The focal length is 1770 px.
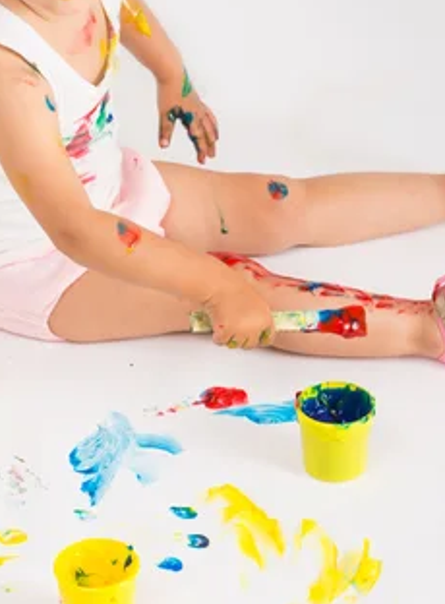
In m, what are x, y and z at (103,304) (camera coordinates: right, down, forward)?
(-0.16, 0.00, 2.43)

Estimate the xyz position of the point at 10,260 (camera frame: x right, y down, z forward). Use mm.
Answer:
(-297, -58, 2475)

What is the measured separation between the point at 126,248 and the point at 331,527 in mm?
435

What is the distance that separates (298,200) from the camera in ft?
8.88

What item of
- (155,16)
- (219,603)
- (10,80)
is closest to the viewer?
(219,603)

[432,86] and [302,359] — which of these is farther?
[432,86]

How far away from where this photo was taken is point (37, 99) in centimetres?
228

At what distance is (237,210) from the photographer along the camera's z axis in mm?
2667

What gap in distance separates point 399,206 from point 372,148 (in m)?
0.31

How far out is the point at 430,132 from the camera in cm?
307

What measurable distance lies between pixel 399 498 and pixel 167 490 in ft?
0.91

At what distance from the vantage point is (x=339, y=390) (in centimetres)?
219

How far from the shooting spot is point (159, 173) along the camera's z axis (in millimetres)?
2644

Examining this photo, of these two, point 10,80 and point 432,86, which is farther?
point 432,86

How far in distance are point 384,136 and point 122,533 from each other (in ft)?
3.99

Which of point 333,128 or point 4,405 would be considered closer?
point 4,405

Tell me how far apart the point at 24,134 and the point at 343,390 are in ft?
1.69

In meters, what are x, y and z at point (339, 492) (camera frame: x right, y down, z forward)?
(0.14, 0.23, 2.13)

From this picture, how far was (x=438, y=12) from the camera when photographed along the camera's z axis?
333cm

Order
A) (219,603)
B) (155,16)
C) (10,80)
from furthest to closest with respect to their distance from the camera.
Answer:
(155,16) → (10,80) → (219,603)

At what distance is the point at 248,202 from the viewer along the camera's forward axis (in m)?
2.68

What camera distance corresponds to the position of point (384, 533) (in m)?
2.05

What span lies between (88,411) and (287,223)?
54cm
